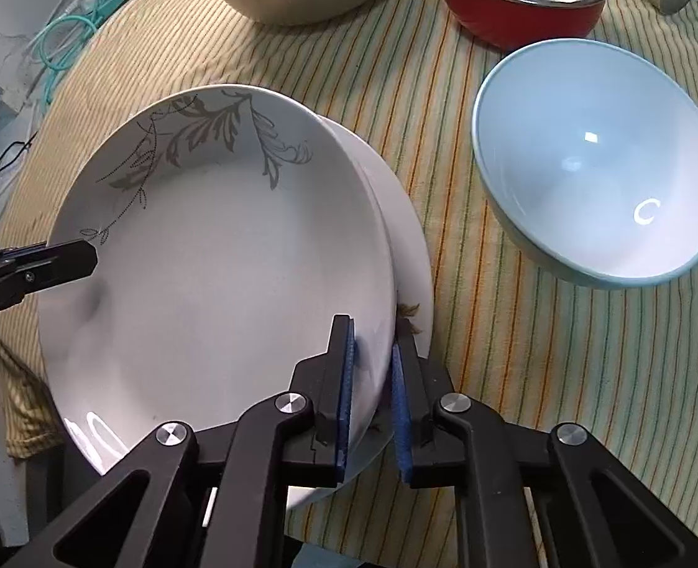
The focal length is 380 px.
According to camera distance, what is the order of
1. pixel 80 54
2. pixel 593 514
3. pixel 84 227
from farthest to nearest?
pixel 80 54 > pixel 84 227 > pixel 593 514

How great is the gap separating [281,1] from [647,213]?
222mm

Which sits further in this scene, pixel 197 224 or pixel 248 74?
pixel 248 74

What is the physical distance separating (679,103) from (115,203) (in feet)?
0.890

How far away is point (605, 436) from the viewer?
13.7 centimetres

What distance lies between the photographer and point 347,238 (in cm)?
13.2

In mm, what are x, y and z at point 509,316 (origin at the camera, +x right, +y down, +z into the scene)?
(70, 16, 159)

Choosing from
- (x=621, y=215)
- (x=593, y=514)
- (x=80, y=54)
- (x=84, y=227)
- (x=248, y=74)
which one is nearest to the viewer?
(x=593, y=514)

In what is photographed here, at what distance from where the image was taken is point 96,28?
33.7 centimetres

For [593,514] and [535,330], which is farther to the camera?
[535,330]

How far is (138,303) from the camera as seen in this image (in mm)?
169

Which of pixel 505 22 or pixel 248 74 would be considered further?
pixel 248 74

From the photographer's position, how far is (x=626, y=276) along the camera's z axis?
9.8 cm

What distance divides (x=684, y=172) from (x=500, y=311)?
104 millimetres

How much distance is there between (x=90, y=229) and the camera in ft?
0.548

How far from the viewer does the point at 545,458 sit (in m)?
0.066

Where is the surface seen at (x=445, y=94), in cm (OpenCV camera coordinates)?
(5.3, -10.2, 18.6)

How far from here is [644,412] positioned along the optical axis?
0.440ft

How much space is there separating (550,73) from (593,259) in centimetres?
8.2

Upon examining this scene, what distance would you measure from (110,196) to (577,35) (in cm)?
26.3

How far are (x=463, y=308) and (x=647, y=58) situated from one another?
0.686 ft

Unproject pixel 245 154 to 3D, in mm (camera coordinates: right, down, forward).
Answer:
(-46, -56, 159)

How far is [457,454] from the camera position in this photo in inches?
2.77
